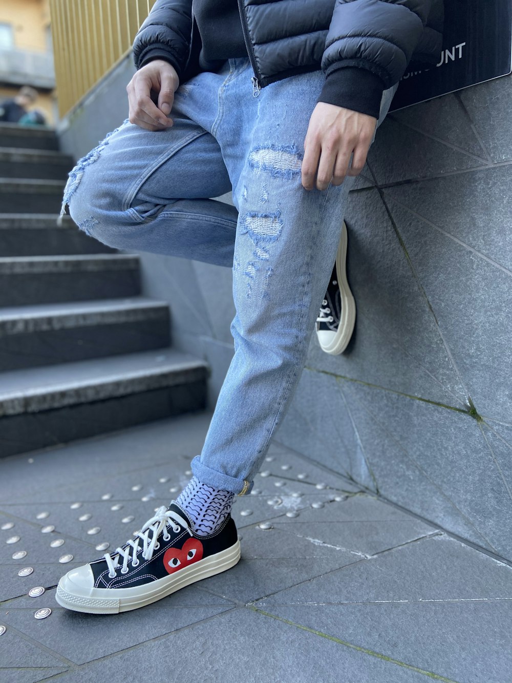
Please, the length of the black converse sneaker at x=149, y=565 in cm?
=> The physical length of the black converse sneaker at x=149, y=565 comes to roughly 29.4 cm.
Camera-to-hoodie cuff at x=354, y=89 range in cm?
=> The hoodie cuff at x=354, y=89 is at a depth of 101.9 cm.
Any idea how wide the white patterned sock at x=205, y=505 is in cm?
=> The width across the white patterned sock at x=205, y=505 works out to 8.0 cm.
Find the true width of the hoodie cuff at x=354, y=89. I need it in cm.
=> Width-wise, the hoodie cuff at x=354, y=89 comes in at 7.8 cm.
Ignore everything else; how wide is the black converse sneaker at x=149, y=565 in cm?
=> The estimated width of the black converse sneaker at x=149, y=565 is 10.8 cm.
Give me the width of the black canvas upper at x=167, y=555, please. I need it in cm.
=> Side to side, the width of the black canvas upper at x=167, y=555 is about 10.0 cm.
